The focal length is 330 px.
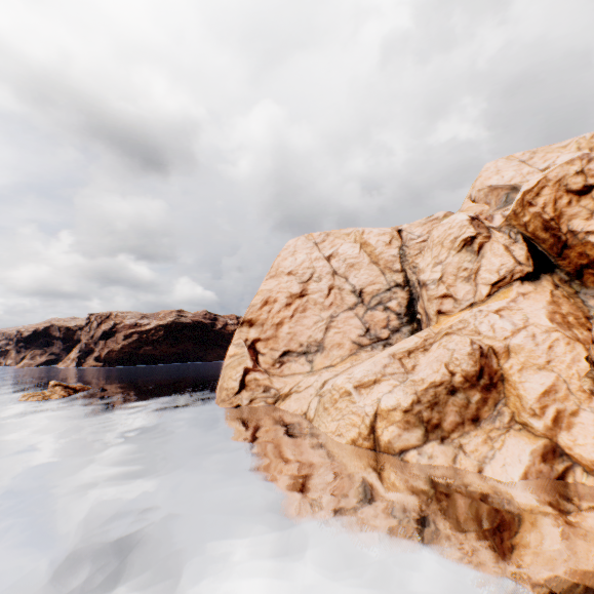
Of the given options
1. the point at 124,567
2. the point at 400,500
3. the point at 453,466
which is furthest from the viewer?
the point at 453,466

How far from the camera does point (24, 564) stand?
14.2 metres

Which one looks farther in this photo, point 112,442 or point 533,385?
point 112,442

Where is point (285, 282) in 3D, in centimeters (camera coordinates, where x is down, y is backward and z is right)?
(-258, -5757, -192)

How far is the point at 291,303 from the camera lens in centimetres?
5528

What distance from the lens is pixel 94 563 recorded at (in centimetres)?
1409

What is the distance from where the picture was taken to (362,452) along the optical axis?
24.9m

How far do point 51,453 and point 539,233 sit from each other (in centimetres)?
4907

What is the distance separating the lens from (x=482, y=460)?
2154 centimetres

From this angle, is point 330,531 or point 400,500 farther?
point 400,500

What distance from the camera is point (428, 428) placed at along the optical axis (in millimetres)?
24180

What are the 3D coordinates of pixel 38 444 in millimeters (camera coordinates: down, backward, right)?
(12726, -29204, -22311)

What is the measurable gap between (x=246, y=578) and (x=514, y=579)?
32.6 feet

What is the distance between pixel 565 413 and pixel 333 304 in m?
34.6

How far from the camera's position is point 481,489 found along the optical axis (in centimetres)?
1887

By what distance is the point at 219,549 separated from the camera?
48.2 ft

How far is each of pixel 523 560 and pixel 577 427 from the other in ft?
38.7

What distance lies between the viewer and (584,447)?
20.0 meters

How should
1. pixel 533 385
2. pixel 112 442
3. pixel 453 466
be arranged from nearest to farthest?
pixel 453 466 < pixel 533 385 < pixel 112 442

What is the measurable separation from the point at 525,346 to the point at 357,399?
13.9m

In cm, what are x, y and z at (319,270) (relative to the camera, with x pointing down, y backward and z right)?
(-473, -5744, 402)

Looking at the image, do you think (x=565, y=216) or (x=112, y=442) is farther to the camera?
(x=565, y=216)

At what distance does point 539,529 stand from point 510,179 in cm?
5623
